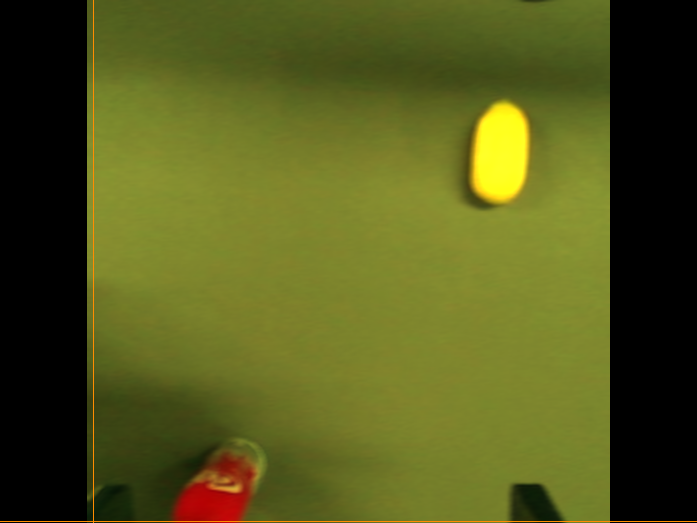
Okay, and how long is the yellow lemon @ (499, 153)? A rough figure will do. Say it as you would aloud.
Nine centimetres
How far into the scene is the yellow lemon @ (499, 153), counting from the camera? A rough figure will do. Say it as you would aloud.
Fifty-five centimetres
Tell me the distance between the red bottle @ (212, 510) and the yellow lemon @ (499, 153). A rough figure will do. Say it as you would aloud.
Thirty-seven centimetres
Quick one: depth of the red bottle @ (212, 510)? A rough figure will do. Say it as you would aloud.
Forty-nine centimetres
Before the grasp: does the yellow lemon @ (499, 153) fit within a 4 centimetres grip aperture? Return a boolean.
False
